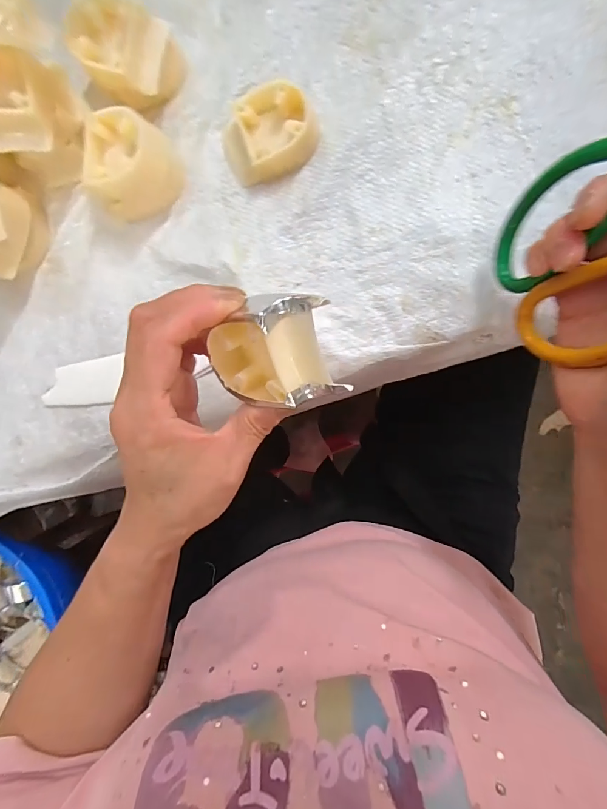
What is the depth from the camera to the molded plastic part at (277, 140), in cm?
26.0
